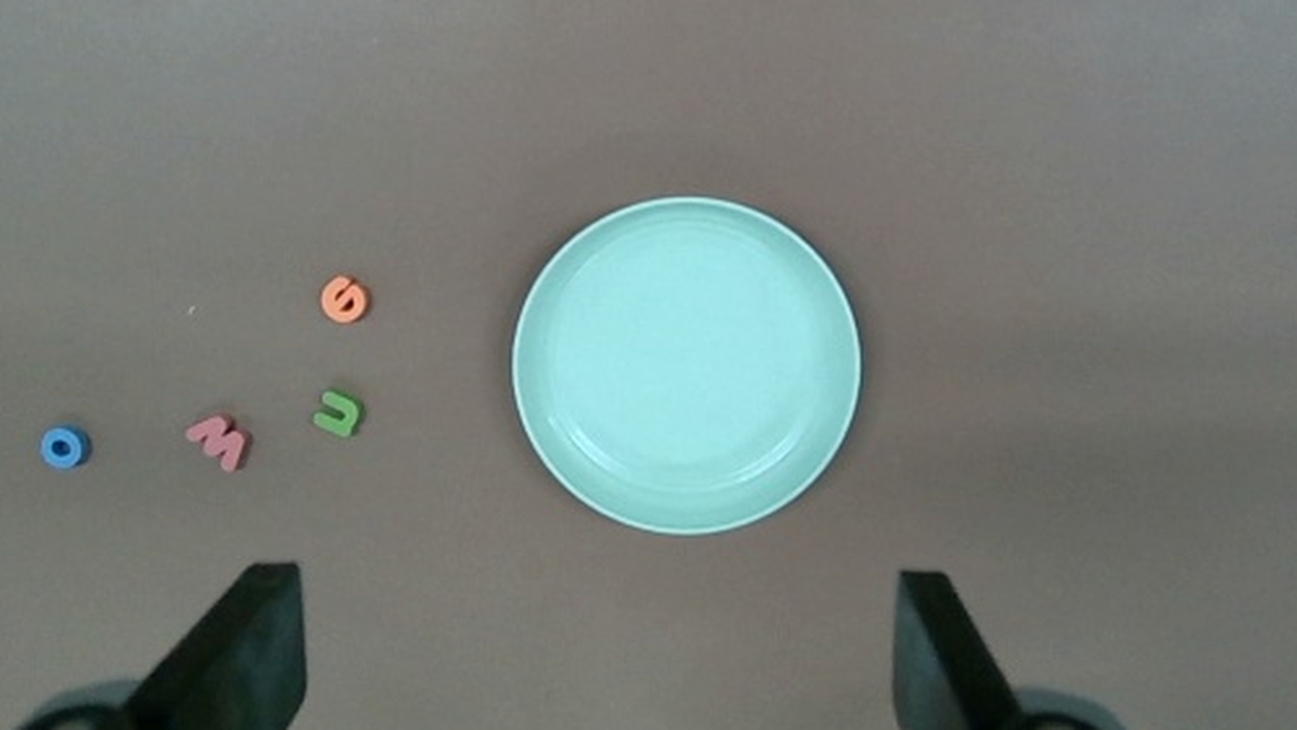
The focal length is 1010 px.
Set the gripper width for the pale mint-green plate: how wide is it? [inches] 7.8 inches
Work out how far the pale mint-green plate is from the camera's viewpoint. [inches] 23.3 inches
